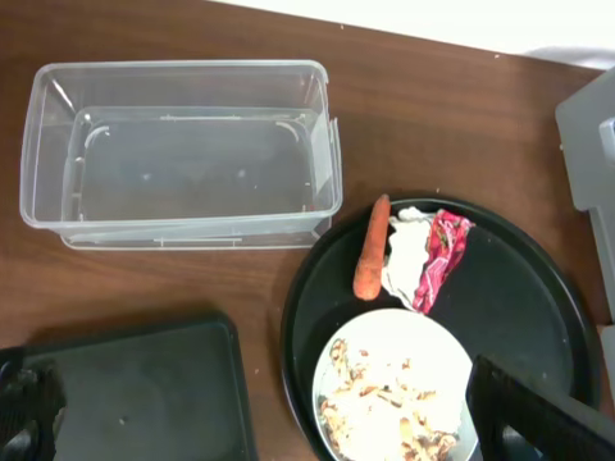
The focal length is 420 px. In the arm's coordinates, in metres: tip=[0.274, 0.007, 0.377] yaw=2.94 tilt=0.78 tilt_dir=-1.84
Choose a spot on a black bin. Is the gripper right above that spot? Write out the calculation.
Black bin: pixel (142, 397)
Where the gripper would land: (245, 370)
Gap right in the picture ≈ -0.109 m
Gap up in the picture ≈ -0.029 m
Picture right, in the arm's axes = (cos(yaw), sin(yaw)) = (cos(2.94), sin(2.94)) = (-0.980, 0.200)
Picture up, in the arm's axes = (-sin(yaw), cos(yaw)) = (-0.200, -0.980)
Move = gap right * picture right + gap up * picture up = -0.109 * (-0.980, 0.200) + (-0.029) * (-0.200, -0.980) = (0.113, 0.007) m
Goal = tip + move = (0.274, 0.007) + (0.113, 0.007) = (0.387, 0.014) m
Distance to move = sqrt(0.113^2 + 0.007^2) = 0.113 m
Lined up (within 0.02 m)? 0.113 >= 0.02, so no
